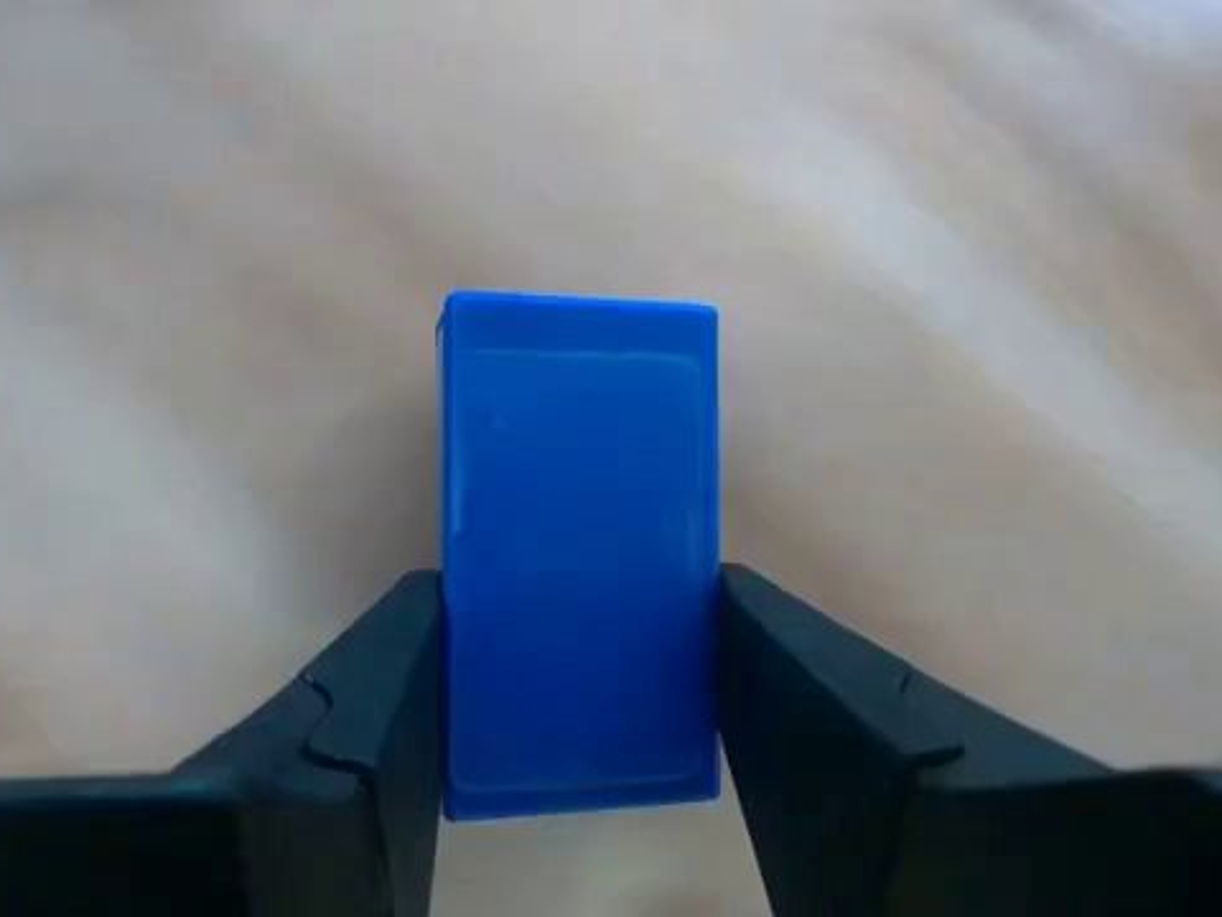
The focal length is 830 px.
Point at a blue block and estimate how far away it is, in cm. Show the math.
Location: (579, 378)
Endpoints: (577, 300), (583, 809)
Size in pixels = sqrt((583 - 577)^2 + (809 - 300)^2) = 509 px
Actual size: about 6.0 cm
Depth = focal length * actual size / size in pixels = 830 * 6.0 / 509 = 9.8 cm
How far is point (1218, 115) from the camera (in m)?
0.129
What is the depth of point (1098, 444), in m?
0.127
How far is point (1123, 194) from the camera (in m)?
0.128
